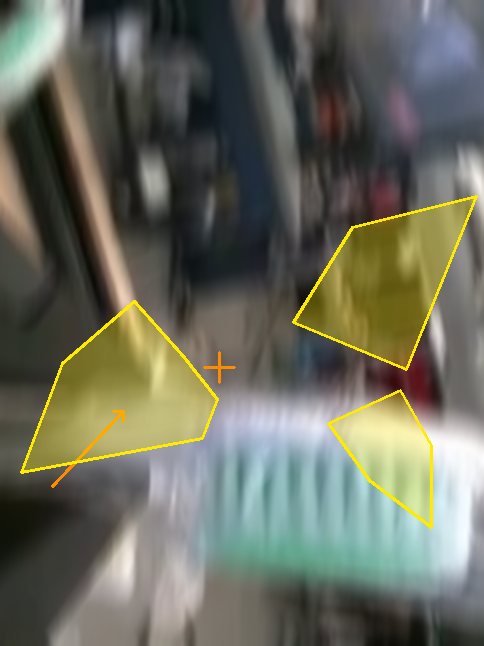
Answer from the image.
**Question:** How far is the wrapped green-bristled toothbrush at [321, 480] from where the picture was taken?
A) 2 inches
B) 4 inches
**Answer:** B) 4 inches

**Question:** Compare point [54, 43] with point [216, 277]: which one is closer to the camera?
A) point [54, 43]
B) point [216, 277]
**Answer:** A) point [54, 43]

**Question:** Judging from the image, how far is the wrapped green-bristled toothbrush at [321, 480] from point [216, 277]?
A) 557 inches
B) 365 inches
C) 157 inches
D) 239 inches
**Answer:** C) 157 inches

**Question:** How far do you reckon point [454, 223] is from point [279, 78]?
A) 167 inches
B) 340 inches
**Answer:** A) 167 inches

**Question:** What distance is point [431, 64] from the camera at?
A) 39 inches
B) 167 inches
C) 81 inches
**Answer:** A) 39 inches

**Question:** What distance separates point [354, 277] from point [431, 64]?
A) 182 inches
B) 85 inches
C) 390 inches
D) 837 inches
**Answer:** A) 182 inches

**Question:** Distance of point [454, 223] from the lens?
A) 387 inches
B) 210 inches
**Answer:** B) 210 inches

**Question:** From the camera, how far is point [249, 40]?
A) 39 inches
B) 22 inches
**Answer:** A) 39 inches

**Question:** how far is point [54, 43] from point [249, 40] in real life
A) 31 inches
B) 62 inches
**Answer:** A) 31 inches

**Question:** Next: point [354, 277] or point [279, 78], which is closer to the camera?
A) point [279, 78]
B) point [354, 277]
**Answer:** A) point [279, 78]

